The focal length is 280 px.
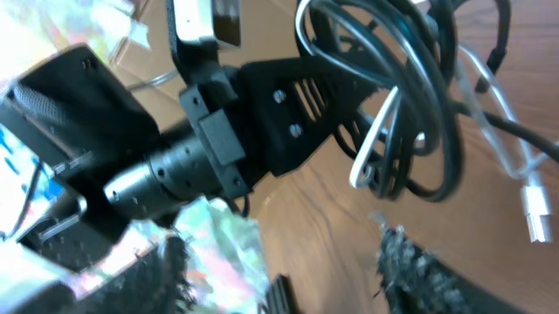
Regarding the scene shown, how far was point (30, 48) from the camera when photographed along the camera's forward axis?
0.735m

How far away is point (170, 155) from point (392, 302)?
0.146 meters

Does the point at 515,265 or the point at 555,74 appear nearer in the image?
the point at 515,265

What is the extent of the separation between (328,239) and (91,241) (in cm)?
44.6

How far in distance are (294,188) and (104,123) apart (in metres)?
0.675

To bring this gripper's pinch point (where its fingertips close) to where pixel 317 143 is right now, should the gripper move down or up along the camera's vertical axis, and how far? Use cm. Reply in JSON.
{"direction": "up", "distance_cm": 4.2}

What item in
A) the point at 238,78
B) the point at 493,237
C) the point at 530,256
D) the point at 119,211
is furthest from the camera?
the point at 493,237

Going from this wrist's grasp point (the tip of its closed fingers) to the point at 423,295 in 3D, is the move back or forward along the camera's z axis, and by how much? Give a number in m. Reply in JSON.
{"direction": "back", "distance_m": 0.027}

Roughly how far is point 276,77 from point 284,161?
46mm

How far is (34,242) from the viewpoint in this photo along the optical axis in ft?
0.646

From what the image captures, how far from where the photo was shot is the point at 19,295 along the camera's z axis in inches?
8.67

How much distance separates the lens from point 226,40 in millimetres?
173

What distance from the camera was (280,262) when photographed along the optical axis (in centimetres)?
67.2

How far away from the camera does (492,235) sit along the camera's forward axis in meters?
0.315

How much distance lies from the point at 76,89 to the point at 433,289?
0.194m

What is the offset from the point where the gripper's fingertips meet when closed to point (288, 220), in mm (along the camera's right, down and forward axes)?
(31, 137, 655)

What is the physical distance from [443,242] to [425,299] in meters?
0.350

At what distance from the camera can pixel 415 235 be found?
0.399 m

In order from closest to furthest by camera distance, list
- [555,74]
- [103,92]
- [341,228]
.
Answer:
[103,92] → [555,74] → [341,228]

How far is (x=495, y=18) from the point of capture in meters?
0.485

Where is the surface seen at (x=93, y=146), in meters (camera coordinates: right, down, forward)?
(-0.112, -0.005, 0.173)

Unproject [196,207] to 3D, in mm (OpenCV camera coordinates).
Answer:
(-266, 173, 943)

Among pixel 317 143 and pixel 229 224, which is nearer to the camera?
pixel 317 143

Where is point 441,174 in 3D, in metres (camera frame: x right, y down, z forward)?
(0.242, 0.029, 0.414)

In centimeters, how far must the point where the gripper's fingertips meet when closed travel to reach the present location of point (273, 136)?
7.6

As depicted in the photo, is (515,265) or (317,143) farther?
(515,265)

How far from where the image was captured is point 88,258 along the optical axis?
0.664 ft
